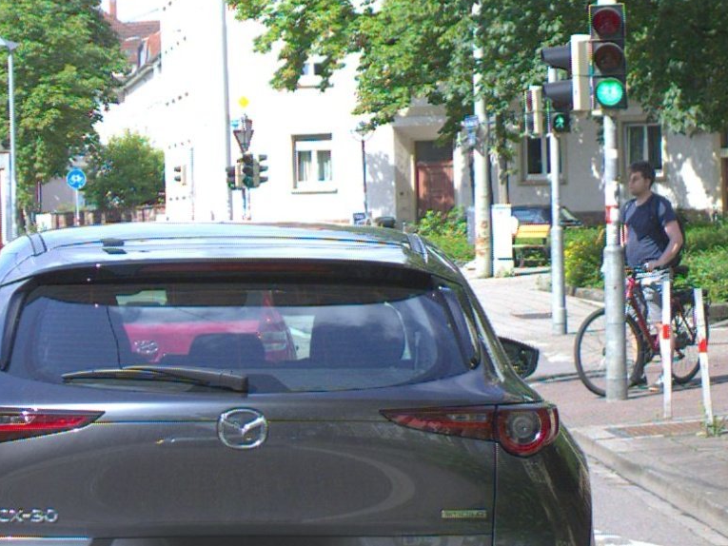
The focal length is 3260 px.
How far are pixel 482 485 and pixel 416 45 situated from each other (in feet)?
219

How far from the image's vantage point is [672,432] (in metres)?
21.4

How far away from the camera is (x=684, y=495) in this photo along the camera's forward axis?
18336mm

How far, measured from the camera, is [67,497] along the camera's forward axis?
746 centimetres

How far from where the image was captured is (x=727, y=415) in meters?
23.4

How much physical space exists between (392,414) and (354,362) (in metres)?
0.68

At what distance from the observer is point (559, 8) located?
4584cm

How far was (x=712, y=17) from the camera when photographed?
4589 cm

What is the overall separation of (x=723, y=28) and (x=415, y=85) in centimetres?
2771

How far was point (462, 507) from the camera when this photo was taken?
7.55 metres

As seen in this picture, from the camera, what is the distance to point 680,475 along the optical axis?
18599 millimetres

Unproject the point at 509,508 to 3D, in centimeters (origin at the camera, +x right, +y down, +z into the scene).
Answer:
(33, 54, 753)

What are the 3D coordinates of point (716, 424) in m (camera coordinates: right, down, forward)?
(2.34, 1.00, 21.82)

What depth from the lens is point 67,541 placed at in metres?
7.42

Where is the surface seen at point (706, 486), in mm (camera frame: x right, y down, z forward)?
(1860, 1151, 17845)
